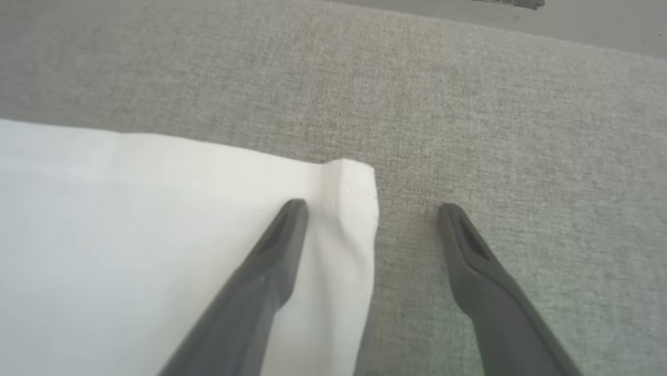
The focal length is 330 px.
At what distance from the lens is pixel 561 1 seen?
0.541m

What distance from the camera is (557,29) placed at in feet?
1.734

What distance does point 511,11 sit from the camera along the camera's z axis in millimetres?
537

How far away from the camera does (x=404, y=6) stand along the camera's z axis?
1.803 ft

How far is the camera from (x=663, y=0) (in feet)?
1.752

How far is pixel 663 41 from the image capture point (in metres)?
0.512
